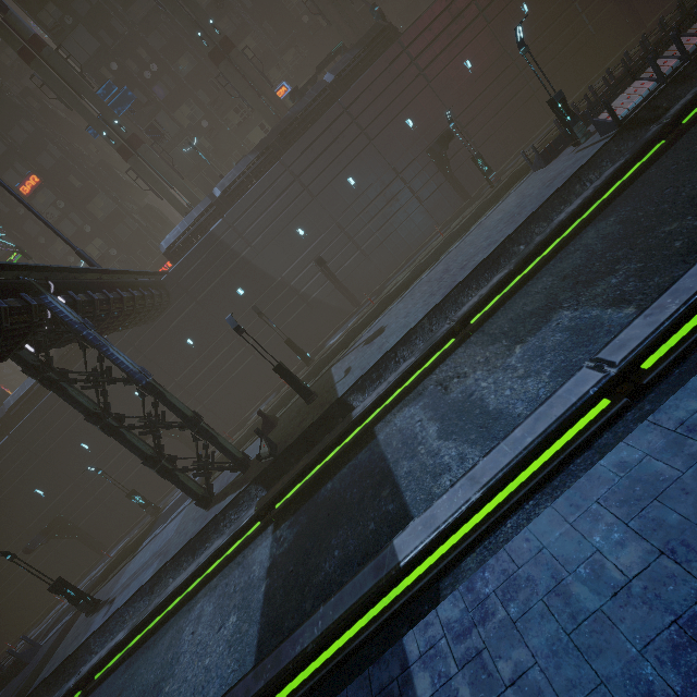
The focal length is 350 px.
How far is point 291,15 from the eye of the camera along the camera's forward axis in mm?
33688

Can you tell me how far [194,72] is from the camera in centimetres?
3366

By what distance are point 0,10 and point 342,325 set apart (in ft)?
111

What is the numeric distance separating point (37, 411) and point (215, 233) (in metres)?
19.7

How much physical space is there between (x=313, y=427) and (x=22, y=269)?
42.0 feet

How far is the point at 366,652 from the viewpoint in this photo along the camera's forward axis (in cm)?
616

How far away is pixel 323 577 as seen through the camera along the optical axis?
28.2ft

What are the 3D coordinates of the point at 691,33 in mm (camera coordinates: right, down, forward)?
(13713, -12623, 13953)

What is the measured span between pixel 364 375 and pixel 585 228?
9.55 meters

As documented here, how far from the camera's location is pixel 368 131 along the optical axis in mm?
26109

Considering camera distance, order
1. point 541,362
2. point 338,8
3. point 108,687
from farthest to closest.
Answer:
point 338,8, point 108,687, point 541,362

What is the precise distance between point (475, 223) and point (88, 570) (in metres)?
39.4

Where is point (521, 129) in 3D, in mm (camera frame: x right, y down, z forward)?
(13644, -17346, 27547)

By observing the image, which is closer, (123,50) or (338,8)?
(338,8)

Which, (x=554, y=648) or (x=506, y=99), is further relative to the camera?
(x=506, y=99)

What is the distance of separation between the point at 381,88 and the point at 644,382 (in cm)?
2798

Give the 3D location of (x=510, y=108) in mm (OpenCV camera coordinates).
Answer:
(12508, -18572, 26953)

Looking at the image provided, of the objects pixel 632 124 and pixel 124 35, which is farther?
pixel 124 35

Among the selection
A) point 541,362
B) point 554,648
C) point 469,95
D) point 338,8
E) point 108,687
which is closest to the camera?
point 554,648

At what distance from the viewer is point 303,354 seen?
23938 millimetres

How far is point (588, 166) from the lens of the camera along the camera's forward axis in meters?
13.8

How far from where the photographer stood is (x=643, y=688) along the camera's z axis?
290cm

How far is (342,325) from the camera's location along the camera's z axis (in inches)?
1066
